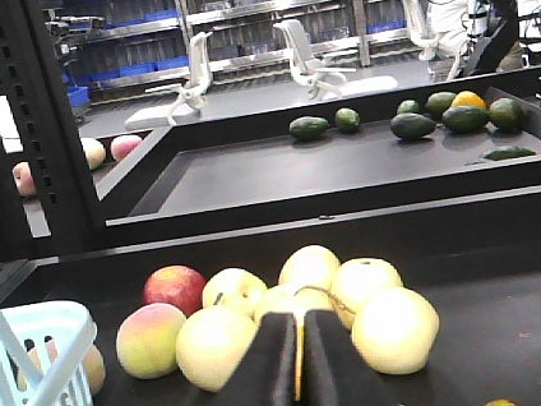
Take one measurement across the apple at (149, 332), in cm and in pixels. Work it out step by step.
Real size ≈ 7.9 cm
Edges: (141, 379), (155, 303)
Size in pixels = √((155 - 141)² + (379 - 303)²) = 77 px
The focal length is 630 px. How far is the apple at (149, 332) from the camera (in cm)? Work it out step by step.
Distance = focal length × real size / size in pixels = 630 × 7.9 / 77 = 64.6 cm
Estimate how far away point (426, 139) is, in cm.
137.0
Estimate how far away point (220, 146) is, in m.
1.63
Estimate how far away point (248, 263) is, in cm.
84.4
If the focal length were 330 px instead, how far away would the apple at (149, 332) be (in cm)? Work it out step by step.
Distance = focal length × real size / size in pixels = 330 × 7.9 / 77 = 33.9 cm
